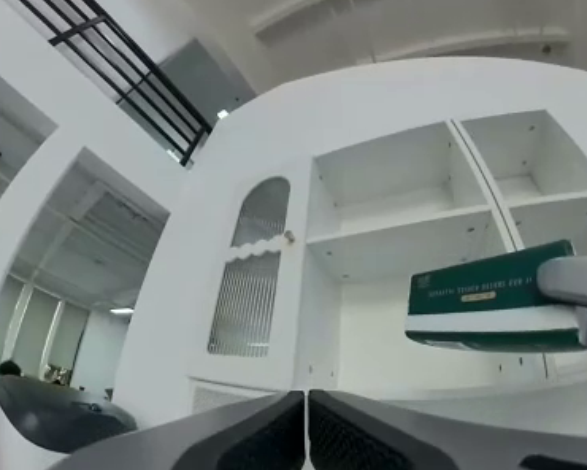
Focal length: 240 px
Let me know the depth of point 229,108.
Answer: 11.5 ft
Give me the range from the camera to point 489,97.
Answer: 2.8 ft
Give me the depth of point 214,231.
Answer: 4.1 ft
